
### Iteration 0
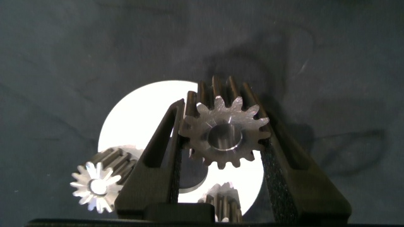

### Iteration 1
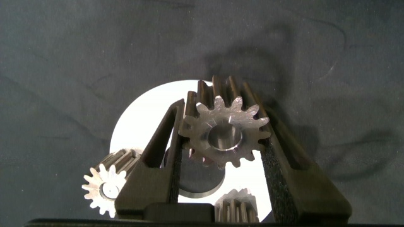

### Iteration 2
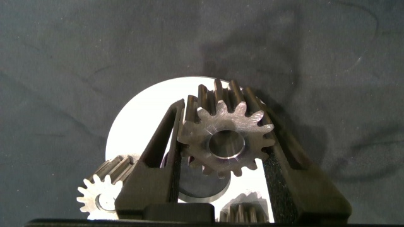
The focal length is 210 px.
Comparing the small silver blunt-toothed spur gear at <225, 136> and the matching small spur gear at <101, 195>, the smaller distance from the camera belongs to the small silver blunt-toothed spur gear.
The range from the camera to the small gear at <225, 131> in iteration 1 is 100 mm.
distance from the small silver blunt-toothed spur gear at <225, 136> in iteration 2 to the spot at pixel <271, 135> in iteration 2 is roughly 21 mm
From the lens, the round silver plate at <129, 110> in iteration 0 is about 161 mm away.
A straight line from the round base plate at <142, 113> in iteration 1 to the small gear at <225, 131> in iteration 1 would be 78 mm long.
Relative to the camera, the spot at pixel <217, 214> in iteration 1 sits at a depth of 157 mm.
